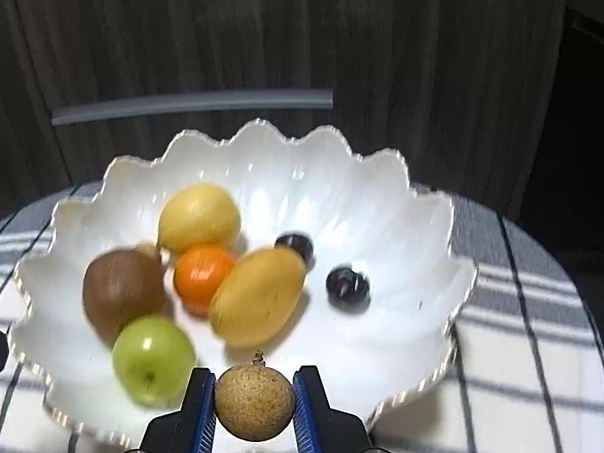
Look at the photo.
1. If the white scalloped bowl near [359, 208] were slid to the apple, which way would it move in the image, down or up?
down
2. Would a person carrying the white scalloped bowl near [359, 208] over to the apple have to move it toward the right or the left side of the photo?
left
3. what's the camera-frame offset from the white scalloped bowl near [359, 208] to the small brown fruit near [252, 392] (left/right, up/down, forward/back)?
left by 3.2 inches, down by 3.0 inches, back by 8.3 inches
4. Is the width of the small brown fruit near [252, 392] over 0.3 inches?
yes
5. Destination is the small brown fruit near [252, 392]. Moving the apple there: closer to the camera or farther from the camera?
closer
